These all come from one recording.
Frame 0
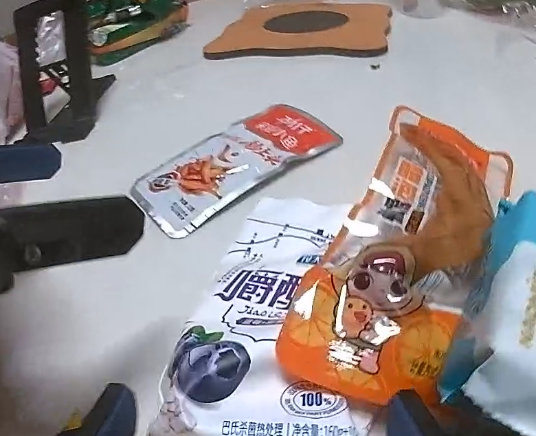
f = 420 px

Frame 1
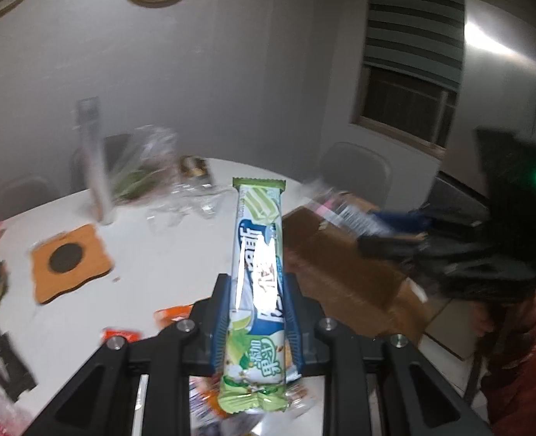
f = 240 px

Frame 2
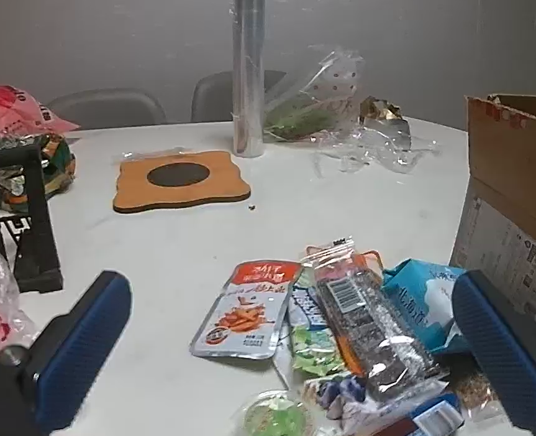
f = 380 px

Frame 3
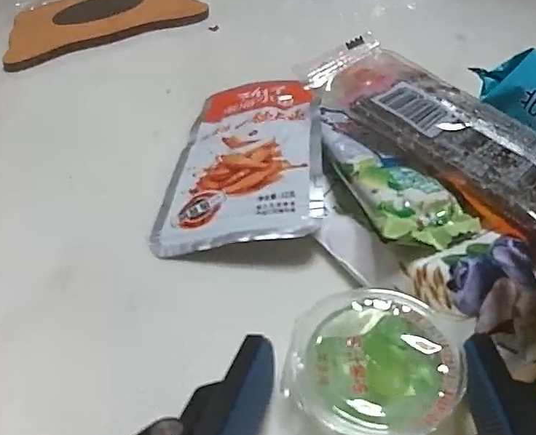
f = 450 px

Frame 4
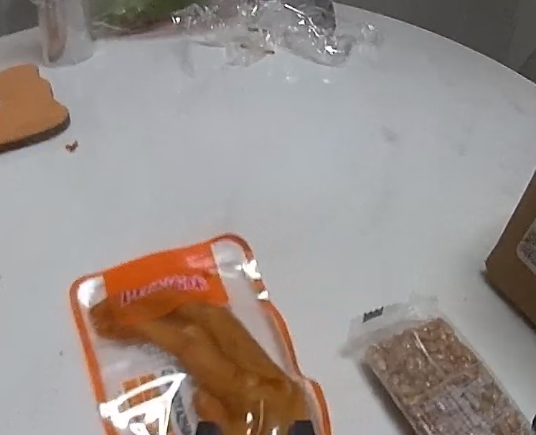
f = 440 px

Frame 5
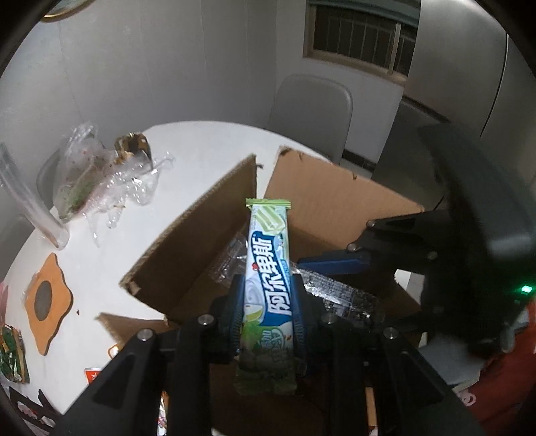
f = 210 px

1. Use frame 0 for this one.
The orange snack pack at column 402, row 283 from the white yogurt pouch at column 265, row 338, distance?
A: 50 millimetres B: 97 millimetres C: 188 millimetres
A
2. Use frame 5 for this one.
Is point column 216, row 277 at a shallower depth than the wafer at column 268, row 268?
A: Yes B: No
B
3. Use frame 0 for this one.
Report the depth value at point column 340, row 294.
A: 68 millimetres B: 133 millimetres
B
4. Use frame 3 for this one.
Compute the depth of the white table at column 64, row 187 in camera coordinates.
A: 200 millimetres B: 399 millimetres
A
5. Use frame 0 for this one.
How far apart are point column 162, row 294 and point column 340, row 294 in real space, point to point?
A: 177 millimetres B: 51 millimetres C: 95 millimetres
C
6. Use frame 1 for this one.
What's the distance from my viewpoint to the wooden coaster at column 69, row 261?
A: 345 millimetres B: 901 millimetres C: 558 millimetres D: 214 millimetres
A
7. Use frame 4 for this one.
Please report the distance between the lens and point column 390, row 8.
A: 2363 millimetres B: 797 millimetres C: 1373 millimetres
C
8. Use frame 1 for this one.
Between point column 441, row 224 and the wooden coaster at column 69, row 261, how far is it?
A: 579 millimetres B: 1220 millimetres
A
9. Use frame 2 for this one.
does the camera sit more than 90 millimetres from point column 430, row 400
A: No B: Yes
B
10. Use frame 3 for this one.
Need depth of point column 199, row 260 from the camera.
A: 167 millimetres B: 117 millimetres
A
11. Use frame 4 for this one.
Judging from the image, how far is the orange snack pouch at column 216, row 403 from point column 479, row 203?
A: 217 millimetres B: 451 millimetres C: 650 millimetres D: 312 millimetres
A
